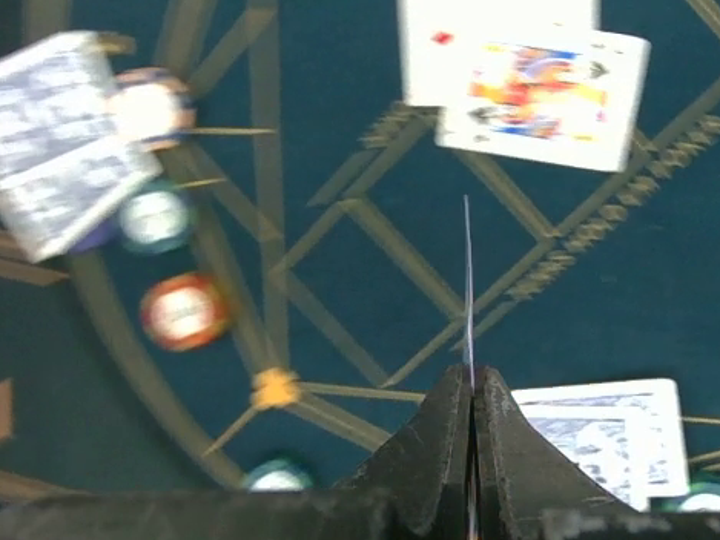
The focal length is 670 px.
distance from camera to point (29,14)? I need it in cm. Point (29,14) sits about 40.2 cm away.
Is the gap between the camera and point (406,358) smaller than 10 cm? Nope
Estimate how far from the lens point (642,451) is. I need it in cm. It's about 32.8 cm away.
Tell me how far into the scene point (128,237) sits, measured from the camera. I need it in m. Looks like 0.398 m.
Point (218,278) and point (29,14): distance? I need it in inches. ~6.8 in
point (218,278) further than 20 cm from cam Yep
